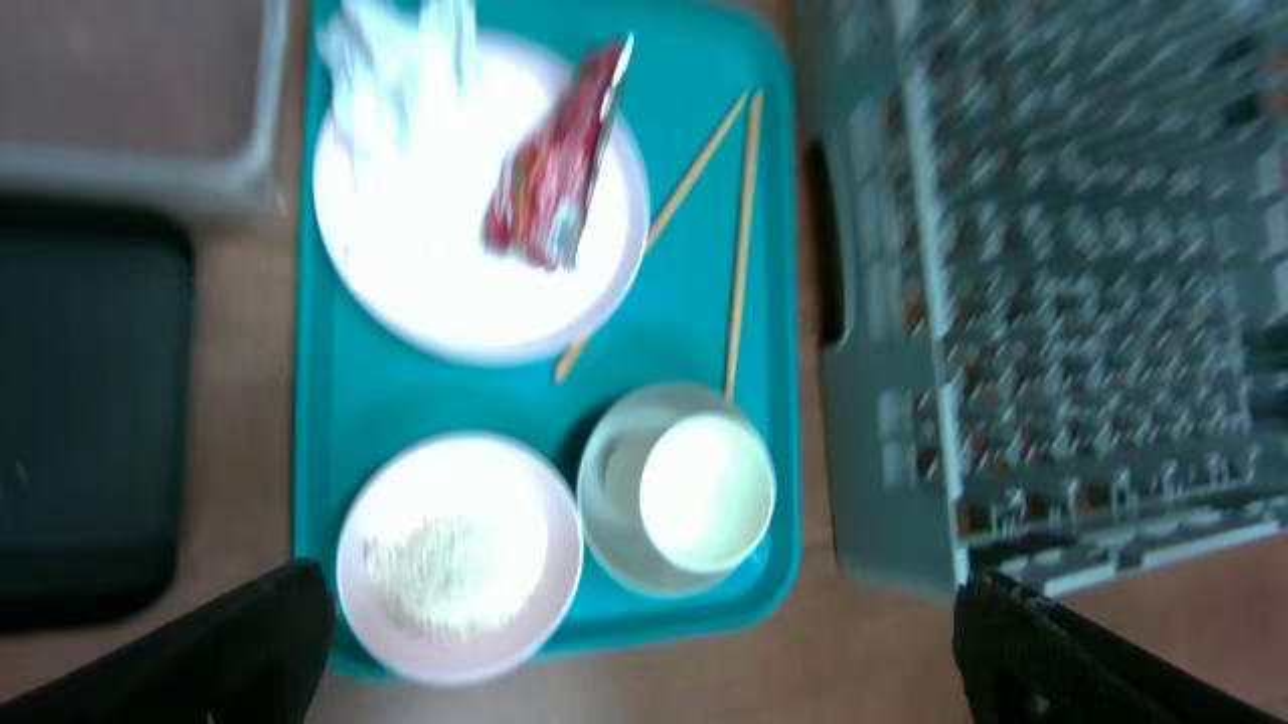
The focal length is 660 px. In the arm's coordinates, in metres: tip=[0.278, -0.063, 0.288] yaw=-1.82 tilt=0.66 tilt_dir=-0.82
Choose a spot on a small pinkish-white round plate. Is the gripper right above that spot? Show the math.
Small pinkish-white round plate: at (463, 469)
Going straight down, the gripper lands at: (443, 468)
Offset right in the image ≈ 0.012 m
Offset up in the image ≈ -0.001 m
Image right, in the arm's axes = (cos(yaw), sin(yaw)) = (cos(-1.82), sin(-1.82)) = (-0.247, -0.969)
Image up, in the arm's axes = (-sin(yaw), cos(yaw)) = (0.969, -0.247)
Move = offset right × image right + offset up × image up = 0.012 × (-0.247, -0.969) + (-0.001) × (0.969, -0.247) = (-0.004, -0.011) m
Goal = tip + move = (0.278, -0.063) + (-0.004, -0.011) = (0.274, -0.074) m
Distance to move = √((-0.004)² + (-0.011)²) = 0.012 m
Lined up (within 0.02 m)? 0.012 < 0.02, so yes
